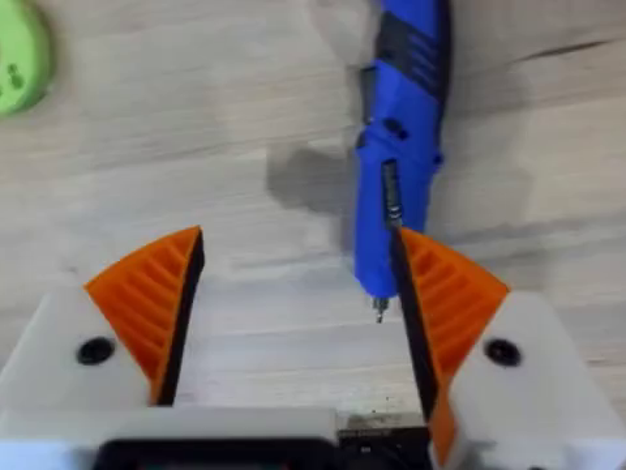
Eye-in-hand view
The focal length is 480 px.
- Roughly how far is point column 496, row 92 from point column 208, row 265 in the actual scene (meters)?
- About 0.239 meters
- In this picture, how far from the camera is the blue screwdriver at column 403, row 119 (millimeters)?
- About 287 millimeters
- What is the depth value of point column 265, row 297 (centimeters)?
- About 37.4 centimeters
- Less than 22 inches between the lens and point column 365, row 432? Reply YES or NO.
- YES
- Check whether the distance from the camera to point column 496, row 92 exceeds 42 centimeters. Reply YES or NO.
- NO
